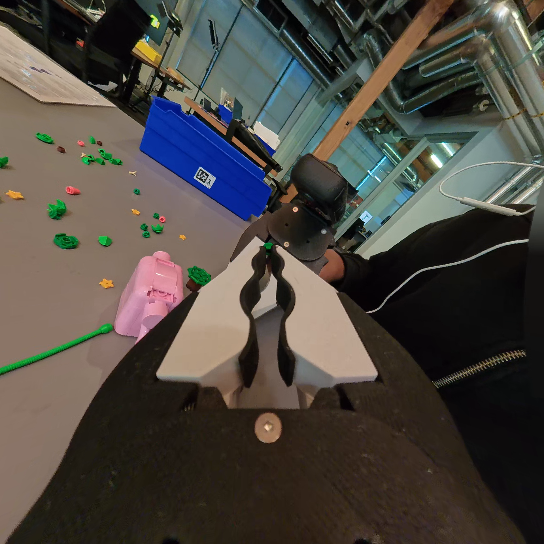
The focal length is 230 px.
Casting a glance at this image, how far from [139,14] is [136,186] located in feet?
6.958

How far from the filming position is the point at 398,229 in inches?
116.87

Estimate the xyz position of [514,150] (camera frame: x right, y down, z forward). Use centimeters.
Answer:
(263.5, -132.1, 248.4)

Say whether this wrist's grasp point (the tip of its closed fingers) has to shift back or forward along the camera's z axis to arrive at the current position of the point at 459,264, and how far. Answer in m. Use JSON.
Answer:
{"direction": "forward", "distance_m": 0.113}

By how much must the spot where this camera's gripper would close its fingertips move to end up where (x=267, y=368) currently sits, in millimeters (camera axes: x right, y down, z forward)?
(-4, 119, 94)

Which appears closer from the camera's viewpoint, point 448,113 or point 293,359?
point 293,359

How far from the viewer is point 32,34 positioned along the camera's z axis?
141.8 cm

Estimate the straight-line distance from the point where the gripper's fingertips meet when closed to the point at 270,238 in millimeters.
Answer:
101

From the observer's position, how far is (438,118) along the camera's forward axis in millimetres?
3316

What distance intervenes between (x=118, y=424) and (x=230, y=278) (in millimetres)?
62

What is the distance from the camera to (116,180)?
326 mm

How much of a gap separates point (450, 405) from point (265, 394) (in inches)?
6.25

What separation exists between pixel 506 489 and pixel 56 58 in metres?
2.542

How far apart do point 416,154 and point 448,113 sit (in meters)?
0.578

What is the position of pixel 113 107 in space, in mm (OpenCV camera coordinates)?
(-390, -405, 560)

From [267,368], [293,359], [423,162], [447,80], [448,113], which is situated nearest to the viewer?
[293,359]

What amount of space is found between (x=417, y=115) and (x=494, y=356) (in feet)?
15.910

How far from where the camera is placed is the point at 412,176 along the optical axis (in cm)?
409.4

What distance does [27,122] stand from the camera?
0.963 feet

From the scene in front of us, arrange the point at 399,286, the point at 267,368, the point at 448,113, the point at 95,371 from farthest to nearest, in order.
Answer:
the point at 448,113, the point at 399,286, the point at 267,368, the point at 95,371

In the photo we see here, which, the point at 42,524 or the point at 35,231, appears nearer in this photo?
the point at 42,524

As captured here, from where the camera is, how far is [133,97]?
3.800 meters

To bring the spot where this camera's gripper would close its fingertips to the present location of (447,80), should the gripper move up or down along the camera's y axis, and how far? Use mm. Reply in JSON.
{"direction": "up", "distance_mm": 2166}

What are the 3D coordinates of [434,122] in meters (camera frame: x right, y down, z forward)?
(2.390, -2.198, 3.362)

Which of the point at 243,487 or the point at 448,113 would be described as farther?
the point at 448,113

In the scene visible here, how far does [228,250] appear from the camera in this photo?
0.396 m

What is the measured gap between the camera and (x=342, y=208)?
0.220 m
